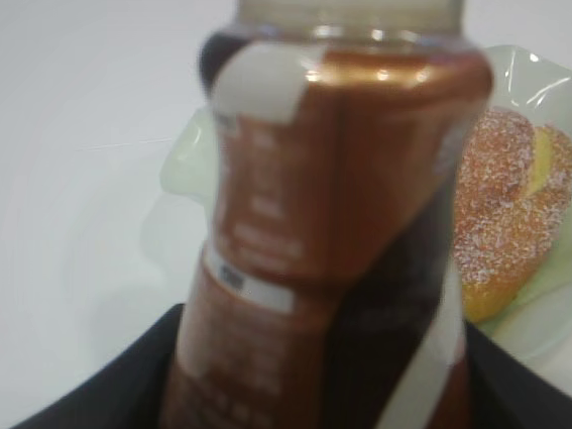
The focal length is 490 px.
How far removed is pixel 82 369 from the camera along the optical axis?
0.20 meters

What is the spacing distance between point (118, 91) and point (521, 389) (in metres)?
0.39

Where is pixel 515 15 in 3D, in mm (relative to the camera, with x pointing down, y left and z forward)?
(-195, -224, 481)

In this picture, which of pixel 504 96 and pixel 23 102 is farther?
pixel 23 102

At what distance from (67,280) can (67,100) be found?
8.46 inches

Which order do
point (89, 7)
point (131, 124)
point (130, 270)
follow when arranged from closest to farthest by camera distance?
1. point (130, 270)
2. point (131, 124)
3. point (89, 7)

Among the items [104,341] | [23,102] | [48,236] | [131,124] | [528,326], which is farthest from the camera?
[23,102]

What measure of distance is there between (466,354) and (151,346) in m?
0.06

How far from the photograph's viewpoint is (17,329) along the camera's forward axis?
0.717 feet

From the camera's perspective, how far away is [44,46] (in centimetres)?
50.6

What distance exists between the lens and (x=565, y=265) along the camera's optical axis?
195 millimetres

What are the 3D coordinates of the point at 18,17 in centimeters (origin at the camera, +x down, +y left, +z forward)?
(-23.4, 31.7, 60.1)

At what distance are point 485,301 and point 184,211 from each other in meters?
0.16

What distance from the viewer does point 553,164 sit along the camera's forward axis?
185 millimetres

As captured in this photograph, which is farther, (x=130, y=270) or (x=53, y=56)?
(x=53, y=56)

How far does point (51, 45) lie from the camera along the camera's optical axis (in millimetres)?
507

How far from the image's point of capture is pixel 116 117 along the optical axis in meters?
0.37

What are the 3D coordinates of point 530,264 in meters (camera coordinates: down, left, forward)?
(0.018, -0.087, 0.176)

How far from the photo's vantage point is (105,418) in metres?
0.07

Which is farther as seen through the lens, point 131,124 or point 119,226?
point 131,124

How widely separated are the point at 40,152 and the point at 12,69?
17.8 centimetres

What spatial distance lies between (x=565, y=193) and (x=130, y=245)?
19.7 cm

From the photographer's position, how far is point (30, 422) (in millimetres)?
73
